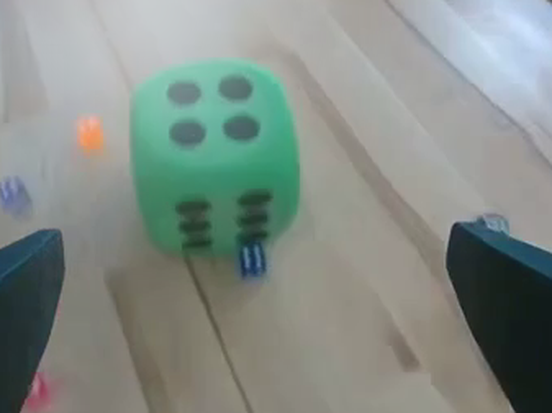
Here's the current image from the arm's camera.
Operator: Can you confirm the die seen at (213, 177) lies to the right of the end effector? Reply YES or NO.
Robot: NO
